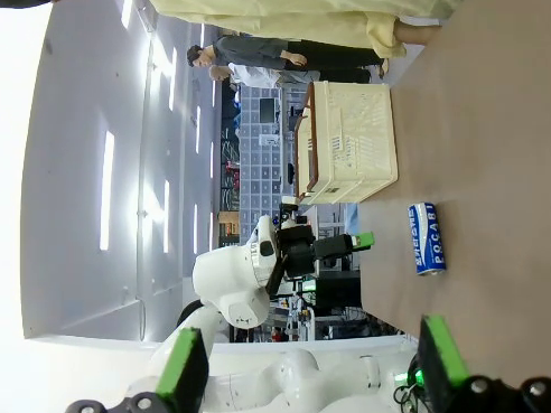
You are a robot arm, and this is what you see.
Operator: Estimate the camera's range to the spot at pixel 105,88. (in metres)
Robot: Roughly 2.741m
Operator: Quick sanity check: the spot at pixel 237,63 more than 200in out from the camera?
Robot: No
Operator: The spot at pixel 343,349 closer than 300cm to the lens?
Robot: Yes
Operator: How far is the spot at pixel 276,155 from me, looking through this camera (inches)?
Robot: Roughly 194.0in
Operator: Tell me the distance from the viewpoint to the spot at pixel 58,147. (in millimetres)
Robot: Roughly 2205mm
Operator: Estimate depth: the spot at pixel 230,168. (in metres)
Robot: Roughly 5.081m
